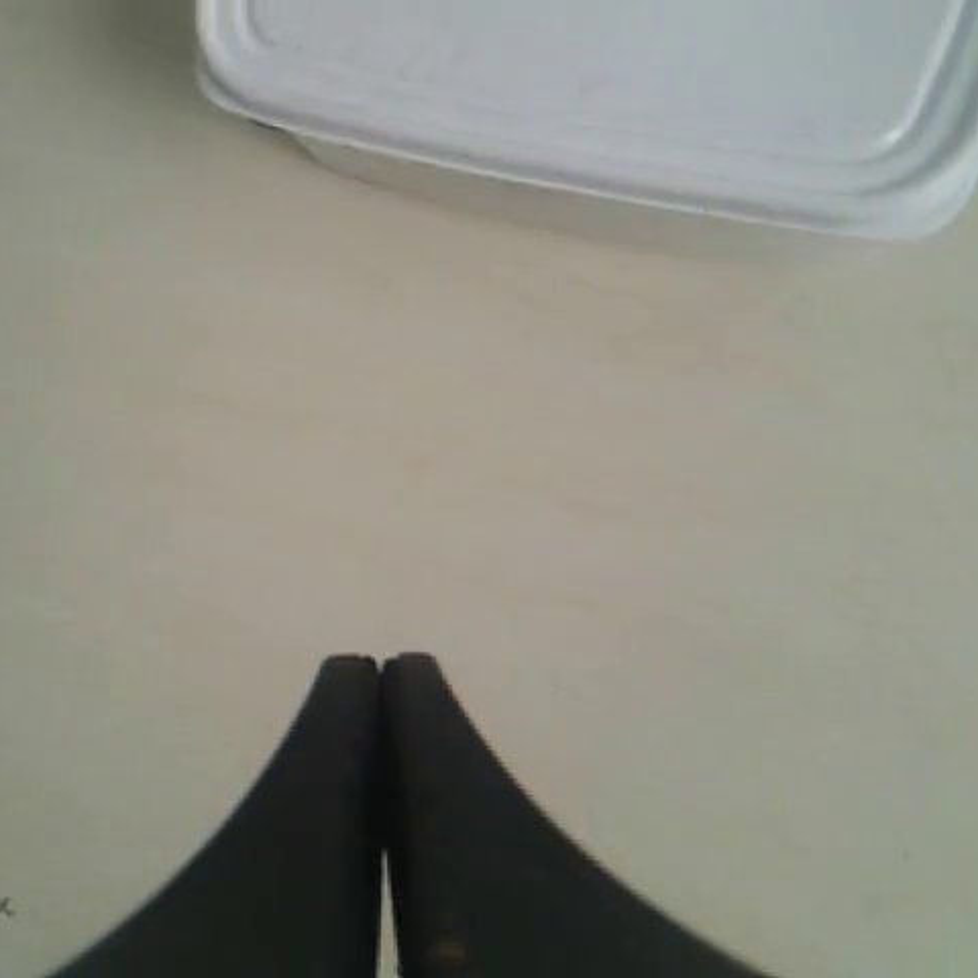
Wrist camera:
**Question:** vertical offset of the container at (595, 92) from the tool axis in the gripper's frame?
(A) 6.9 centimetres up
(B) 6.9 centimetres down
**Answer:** A

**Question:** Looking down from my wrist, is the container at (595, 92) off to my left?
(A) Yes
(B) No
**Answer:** B

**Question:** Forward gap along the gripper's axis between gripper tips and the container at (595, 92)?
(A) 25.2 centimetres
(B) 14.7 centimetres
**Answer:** B

